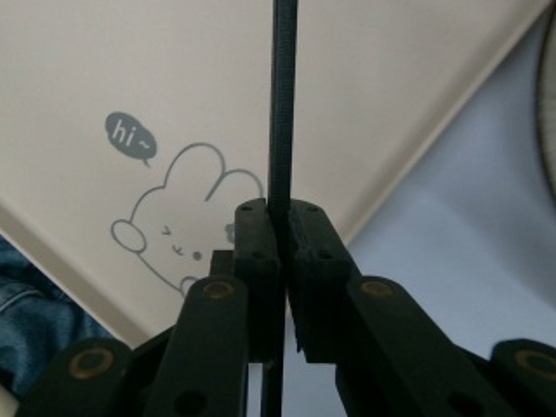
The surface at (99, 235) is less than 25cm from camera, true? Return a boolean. True
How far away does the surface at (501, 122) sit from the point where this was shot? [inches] Approximately 6.0in.
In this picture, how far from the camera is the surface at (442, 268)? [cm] Approximately 16.4cm.
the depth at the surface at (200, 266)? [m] 0.184m, roughly.
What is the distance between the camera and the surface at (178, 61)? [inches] Somewhere near 6.8in.
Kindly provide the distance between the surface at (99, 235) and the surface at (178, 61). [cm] About 9.8cm, straight-line.
